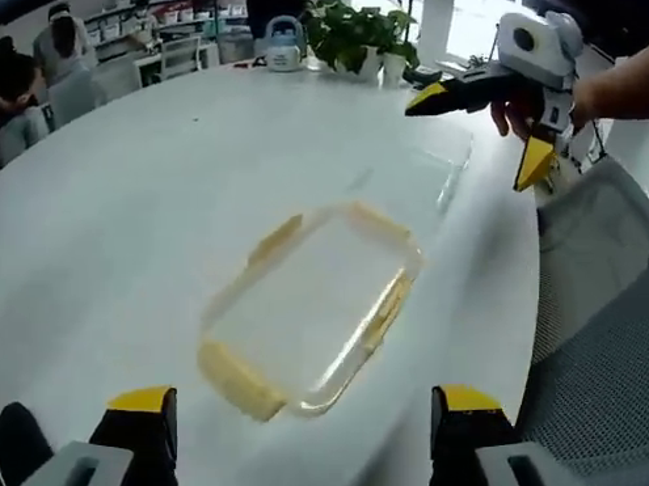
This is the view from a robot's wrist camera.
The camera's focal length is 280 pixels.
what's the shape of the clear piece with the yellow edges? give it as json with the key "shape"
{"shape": "rounded rectangle"}

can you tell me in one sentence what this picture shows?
a wrist or gripper camera looks down at a white table with a clear, yellow-edged lid-like piece on it, while a hand holds another gripper nearby and plants and people are in the background.

Tell me: pixel (x=445, y=436) or the container seen at (x=310, y=311), which is nearer the camera?
pixel (x=445, y=436)

How far back from the lens is pixel (x=91, y=257), in cm? Just the number.
20.9

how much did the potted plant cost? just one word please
unknown

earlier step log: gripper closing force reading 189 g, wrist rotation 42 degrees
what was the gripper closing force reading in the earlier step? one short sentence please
the closing force reading was 189 g.

